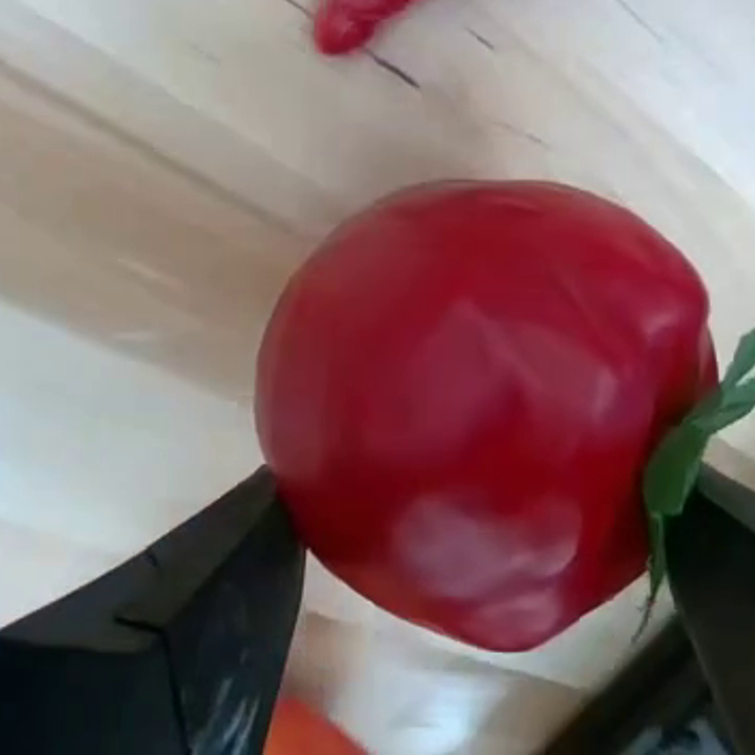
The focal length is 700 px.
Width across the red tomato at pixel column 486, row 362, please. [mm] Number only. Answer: 51
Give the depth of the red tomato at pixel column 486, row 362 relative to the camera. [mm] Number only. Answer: 78
